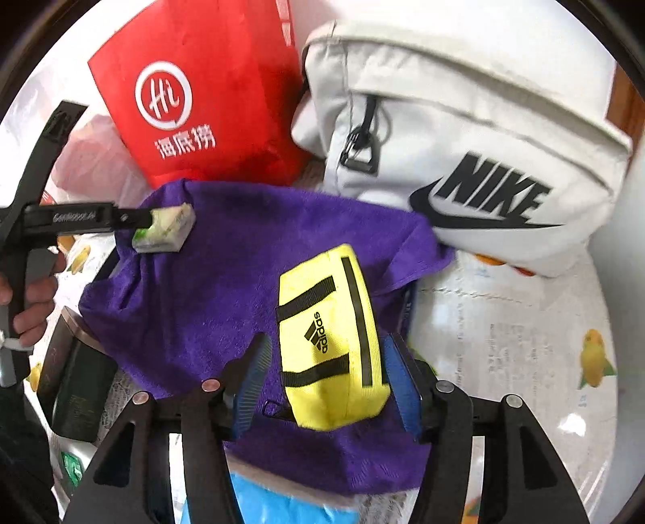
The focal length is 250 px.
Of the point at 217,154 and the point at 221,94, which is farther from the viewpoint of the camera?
the point at 217,154

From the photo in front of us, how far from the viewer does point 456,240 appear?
195mm

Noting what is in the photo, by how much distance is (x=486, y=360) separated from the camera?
0.511ft

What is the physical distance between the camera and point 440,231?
19.3 centimetres

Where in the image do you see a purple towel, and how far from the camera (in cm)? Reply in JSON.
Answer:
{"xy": [226, 282], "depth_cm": 21.4}

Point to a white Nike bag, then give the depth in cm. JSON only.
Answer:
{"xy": [463, 148], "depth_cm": 13.8}

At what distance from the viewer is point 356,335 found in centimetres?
13.0

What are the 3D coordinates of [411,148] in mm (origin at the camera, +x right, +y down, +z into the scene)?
(60, -90, 155)

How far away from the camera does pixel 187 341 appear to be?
182mm

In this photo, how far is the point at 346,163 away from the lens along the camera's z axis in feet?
0.617

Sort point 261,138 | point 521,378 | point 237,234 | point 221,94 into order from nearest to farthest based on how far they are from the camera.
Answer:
point 521,378
point 221,94
point 261,138
point 237,234

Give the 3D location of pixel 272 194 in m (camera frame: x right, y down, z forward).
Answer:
(-0.054, -0.077, 0.229)

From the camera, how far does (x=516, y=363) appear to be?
0.149 meters

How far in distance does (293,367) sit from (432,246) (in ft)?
0.444

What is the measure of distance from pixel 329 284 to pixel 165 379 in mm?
157

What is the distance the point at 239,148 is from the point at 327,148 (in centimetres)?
9.4

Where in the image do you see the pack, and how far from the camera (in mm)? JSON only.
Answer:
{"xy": [165, 229], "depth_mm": 219}

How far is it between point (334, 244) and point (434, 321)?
0.350 feet

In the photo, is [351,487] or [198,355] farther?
[198,355]

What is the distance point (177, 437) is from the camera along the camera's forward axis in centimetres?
13.9

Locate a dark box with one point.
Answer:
(76, 387)
